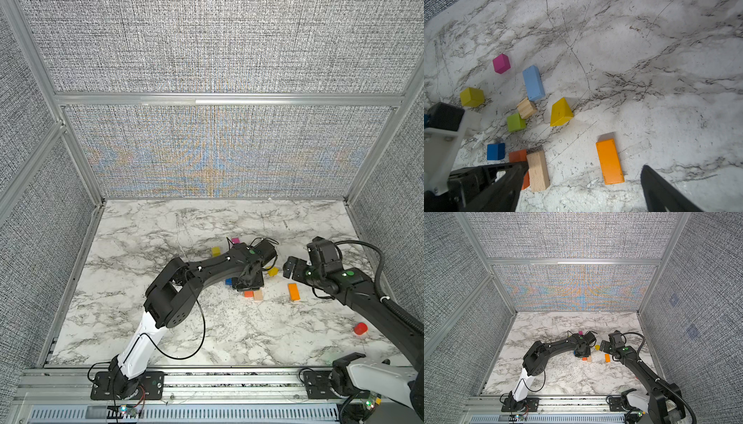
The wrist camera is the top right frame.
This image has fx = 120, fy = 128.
Q1. What is the forward (approach-axis) distance from the jaw tips to the wide orange brick at (610, 161)?
A1. 6.4 centimetres

Q2. To line the hand up with the light blue brick at (533, 83), how far left or right, and how far up or down?
A2. 9.1 centimetres left and 1.3 centimetres up

Q3. How should I move — left/right, up/down — so the gripper aims at the magenta cube at (501, 63)?
A3. 17.2 centimetres left and 4.1 centimetres up

Q4. In which lateral direction, left or right, does the yellow cube at (472, 97) sit relative to the gripper?
A4. left

